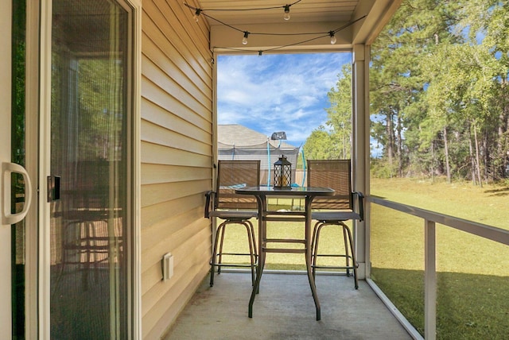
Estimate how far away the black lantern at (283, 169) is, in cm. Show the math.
Edge pixels: (282, 155), (282, 188)
Physical span ≈ 31.5 cm
Apparent span = 188 - 155 = 33 px
Focal length ≈ 280 px
Distance = focal length · physical span / apparent span = 280 · 31.5 / 33 = 267.3 cm
